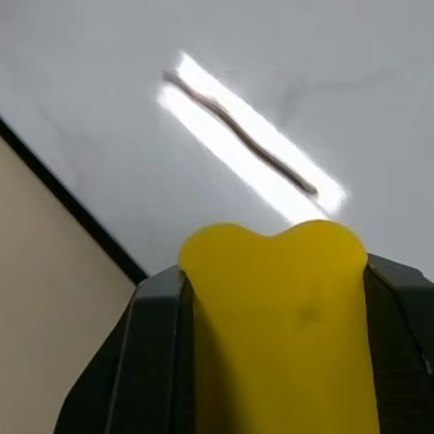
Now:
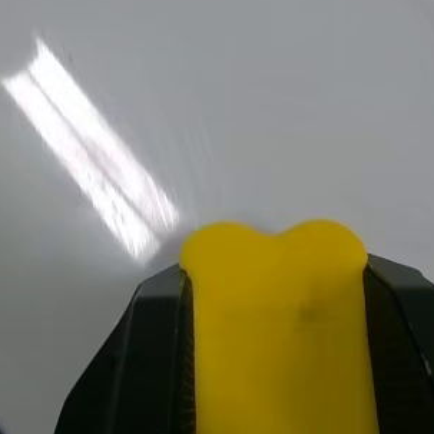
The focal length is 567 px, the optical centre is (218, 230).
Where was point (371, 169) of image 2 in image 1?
[428, 108]
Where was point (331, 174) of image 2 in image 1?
[396, 118]
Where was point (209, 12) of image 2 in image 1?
[285, 23]
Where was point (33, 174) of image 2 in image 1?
[188, 166]
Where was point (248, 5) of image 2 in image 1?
[313, 9]
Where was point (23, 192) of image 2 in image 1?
[185, 179]
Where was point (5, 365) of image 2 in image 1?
hidden
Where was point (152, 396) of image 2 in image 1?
on the gripper
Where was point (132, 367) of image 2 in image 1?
on the gripper
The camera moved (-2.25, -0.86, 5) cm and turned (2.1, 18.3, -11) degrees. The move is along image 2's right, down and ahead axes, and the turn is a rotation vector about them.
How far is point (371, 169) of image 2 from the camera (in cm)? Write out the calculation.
Same point in image 1: (428, 108)
Lens distortion: small
Corrected for the turn = (428, 108) rotated by (-2.1, -18.3, 11) degrees = (254, 159)
Shift in x = 254 − 371 = -117 px
Pixels from centre = 254 − 218 = 36 px
Depth = (focal length × move right − pixels from centre × move ahead) / shift = (567 × (-2.25) − 36 × 5) / (-117) = (-1275.75 − 180) / (-117) = -1455.75 / (-117) = 12.4 cm
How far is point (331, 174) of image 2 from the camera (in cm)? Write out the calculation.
Same point in image 1: (396, 118)
Lens distortion: small
Corrected for the turn = (396, 118) rotated by (-2.1, -18.3, 11) degrees = (225, 162)
Shift in x = 225 − 331 = -106 px
Pixels from centre = 225 − 218 = 7 px
Depth = (focal length × move right − pixels from centre × move ahead) / shift = (567 × (-2.25) − 7 × 5) / (-106) = (-1275.75 − 35) / (-106) = -1310.75 / (-106) = 12.4 cm
